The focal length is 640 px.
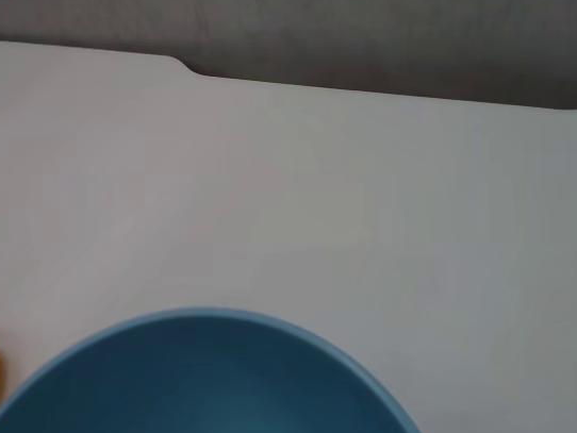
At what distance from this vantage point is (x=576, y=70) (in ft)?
1.581

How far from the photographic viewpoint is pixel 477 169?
43.1cm

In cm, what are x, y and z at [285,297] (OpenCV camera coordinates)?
(-0.2, 4.9, 38.6)

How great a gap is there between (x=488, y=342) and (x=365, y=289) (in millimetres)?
75

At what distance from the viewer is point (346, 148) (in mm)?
475

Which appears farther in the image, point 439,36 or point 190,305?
point 439,36

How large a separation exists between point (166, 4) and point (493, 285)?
15.19 inches

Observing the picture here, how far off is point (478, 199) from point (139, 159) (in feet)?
0.869

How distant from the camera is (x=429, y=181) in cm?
43.3

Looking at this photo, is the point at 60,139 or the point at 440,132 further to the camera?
the point at 60,139

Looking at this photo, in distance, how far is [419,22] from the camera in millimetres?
499

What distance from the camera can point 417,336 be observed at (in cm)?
34.8

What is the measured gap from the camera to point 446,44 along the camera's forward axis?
50.4 centimetres

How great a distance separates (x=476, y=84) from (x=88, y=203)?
0.318 meters

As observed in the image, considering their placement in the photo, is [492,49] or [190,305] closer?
[190,305]

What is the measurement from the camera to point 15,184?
20.81 inches

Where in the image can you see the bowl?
[196, 406]

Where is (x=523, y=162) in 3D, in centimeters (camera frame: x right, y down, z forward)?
(15.4, -3.6, 42.7)
